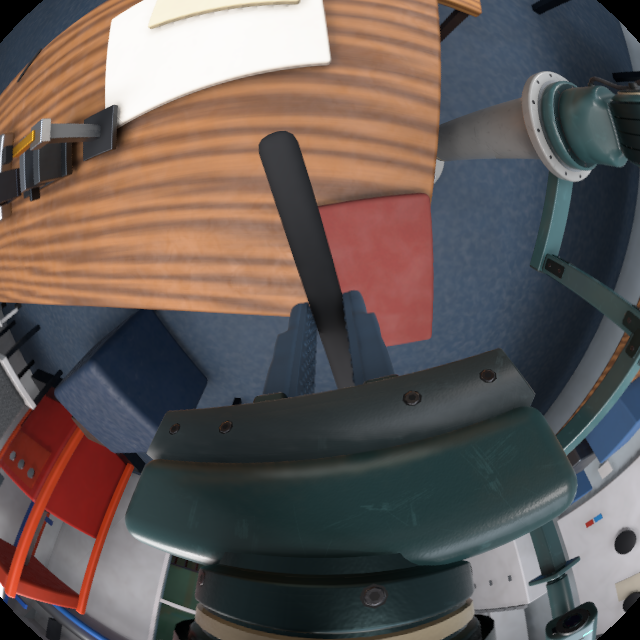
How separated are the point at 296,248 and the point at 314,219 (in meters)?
0.017

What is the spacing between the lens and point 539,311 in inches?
52.56

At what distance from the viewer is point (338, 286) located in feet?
0.459

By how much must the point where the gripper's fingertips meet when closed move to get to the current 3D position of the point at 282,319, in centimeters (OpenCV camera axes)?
(-21.3, 0.2, 125.1)

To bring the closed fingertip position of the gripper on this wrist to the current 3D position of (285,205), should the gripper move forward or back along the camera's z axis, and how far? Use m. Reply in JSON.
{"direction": "back", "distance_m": 0.040}

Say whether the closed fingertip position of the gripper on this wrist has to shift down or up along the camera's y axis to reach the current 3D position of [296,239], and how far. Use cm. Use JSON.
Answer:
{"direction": "up", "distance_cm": 3.5}

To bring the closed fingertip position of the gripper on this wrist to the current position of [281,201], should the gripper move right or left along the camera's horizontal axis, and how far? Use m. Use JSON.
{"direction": "left", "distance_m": 0.024}

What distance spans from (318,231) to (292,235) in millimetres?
13

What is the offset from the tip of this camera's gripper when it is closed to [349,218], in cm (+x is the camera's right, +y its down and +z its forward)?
(4.2, -15.9, 23.6)

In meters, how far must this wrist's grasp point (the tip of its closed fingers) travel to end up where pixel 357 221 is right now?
0.290

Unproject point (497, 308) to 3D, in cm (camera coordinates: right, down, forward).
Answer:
(111.7, -7.2, 133.6)

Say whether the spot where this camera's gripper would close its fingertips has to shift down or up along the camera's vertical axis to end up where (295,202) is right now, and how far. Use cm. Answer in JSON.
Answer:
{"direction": "up", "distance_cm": 5.0}

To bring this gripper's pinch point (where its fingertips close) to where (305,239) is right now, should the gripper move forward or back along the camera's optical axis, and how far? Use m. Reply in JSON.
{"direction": "back", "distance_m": 0.032}

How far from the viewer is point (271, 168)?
0.103m

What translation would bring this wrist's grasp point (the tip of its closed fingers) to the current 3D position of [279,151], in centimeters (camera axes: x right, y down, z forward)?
(-2.4, -7.2, -5.4)

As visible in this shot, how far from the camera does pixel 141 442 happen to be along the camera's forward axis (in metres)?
1.134

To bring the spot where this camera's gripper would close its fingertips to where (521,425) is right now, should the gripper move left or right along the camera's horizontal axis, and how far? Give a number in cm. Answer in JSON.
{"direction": "right", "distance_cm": 3.6}

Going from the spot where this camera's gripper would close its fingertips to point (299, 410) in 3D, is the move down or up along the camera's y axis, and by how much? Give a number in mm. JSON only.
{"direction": "down", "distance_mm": 29}

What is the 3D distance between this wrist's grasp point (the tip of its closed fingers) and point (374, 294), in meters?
0.322

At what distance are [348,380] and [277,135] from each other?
0.151m
